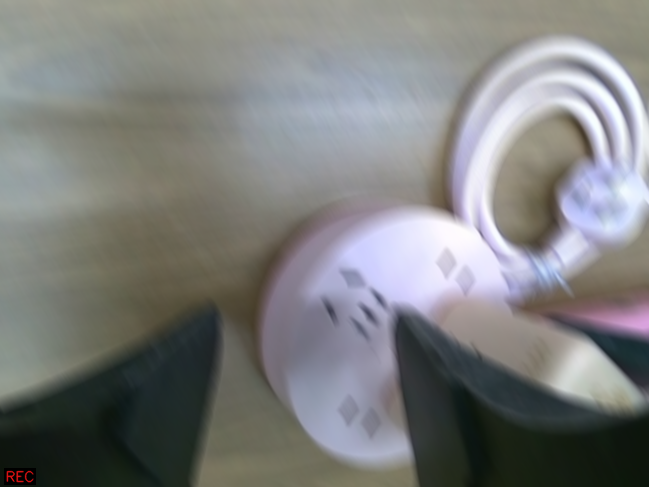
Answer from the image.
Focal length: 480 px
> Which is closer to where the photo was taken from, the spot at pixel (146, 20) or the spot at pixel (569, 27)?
the spot at pixel (146, 20)
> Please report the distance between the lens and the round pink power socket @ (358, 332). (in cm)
16.7 cm
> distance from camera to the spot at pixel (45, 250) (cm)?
15.3 cm
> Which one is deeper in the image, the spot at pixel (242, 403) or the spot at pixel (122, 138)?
the spot at pixel (242, 403)
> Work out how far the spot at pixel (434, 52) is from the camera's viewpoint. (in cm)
19.4 cm
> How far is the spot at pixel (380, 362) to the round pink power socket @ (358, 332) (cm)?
1.6 cm
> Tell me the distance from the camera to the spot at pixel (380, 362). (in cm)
17.2 cm
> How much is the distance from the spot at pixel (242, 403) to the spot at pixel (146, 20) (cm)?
14.2 cm
